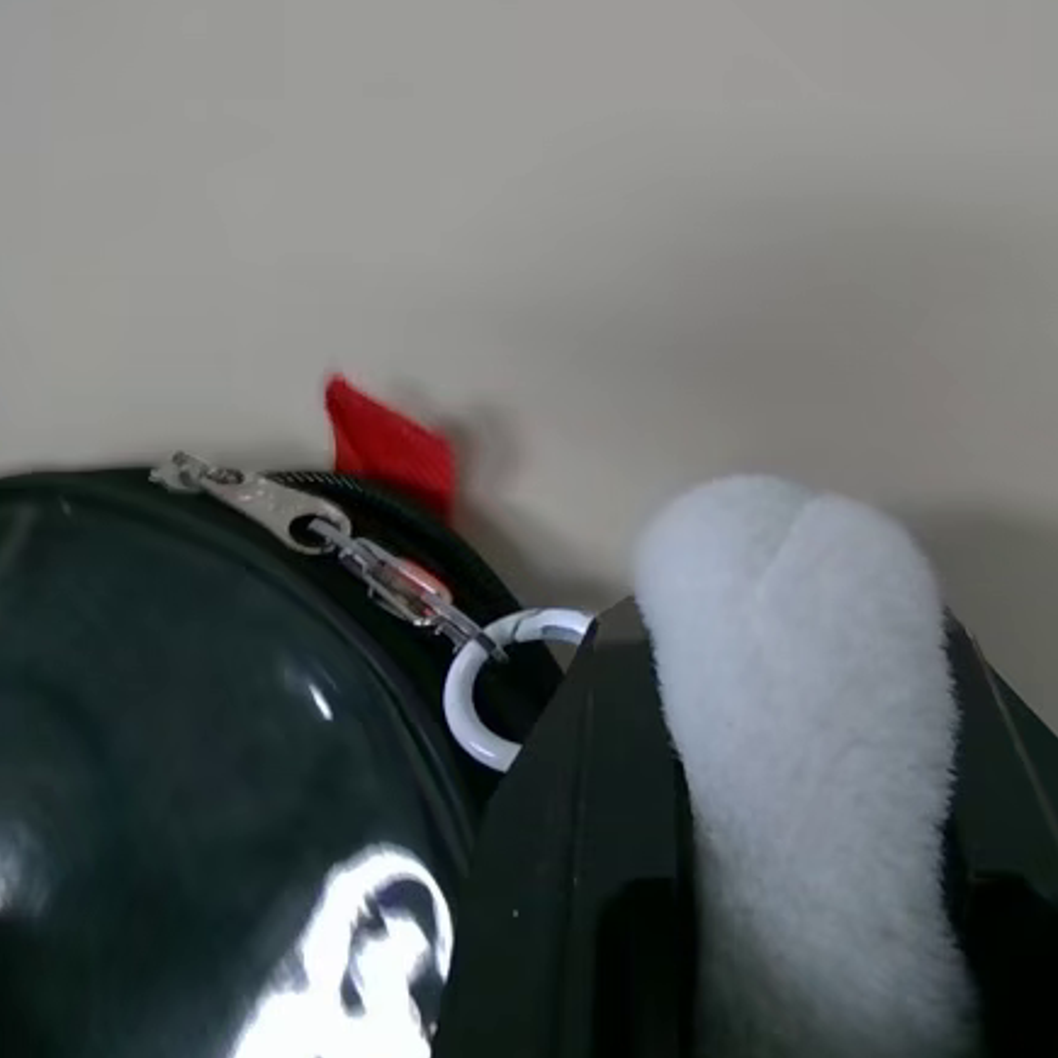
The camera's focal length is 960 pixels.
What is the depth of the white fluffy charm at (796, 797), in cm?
6.2
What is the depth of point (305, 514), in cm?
13.6
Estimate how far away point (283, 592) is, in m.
0.13
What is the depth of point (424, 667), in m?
0.12
